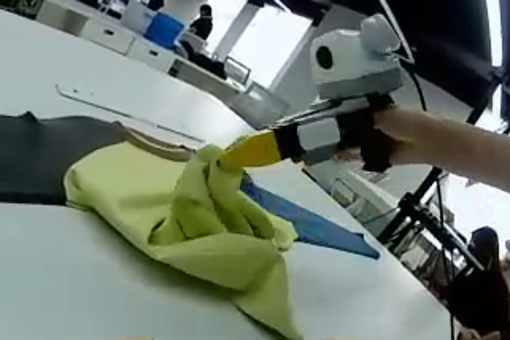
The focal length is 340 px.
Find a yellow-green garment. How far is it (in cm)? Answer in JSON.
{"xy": [186, 215], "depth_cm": 26.5}
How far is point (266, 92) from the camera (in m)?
3.011
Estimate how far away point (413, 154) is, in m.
0.298
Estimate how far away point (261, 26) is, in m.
5.257
